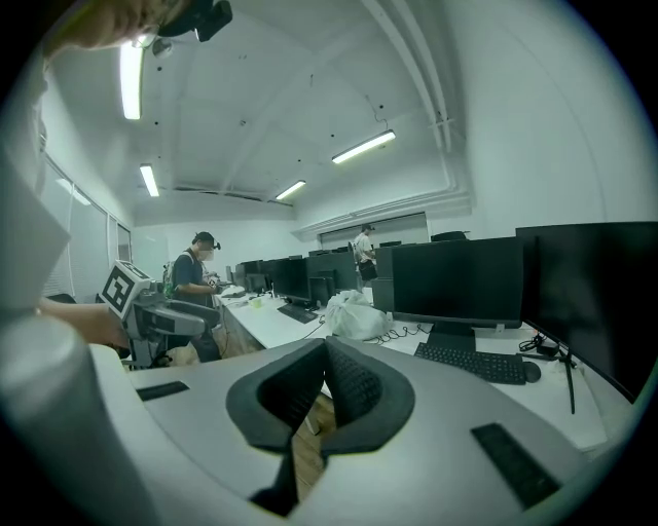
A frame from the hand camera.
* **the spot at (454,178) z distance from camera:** 88.9 in
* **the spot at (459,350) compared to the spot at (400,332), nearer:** the spot at (459,350)
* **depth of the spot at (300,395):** 2.8 in
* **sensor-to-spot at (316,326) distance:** 37.7 in
